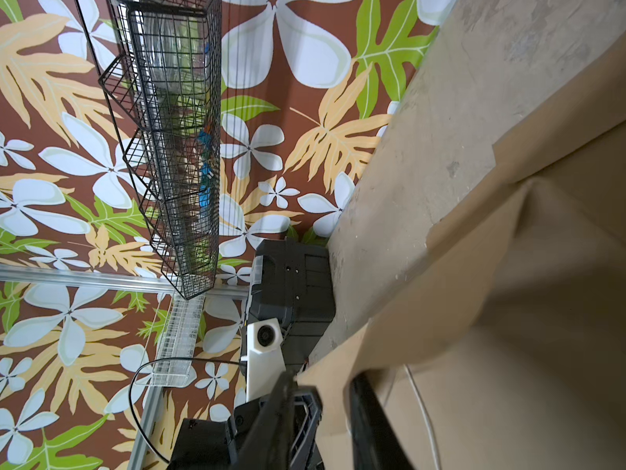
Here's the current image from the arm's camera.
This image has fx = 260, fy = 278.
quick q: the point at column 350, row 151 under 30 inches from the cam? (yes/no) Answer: yes
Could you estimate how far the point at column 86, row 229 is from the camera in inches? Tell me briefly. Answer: It's 27.2 inches away.
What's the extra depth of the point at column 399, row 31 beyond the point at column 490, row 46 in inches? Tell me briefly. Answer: Roughly 4.9 inches.
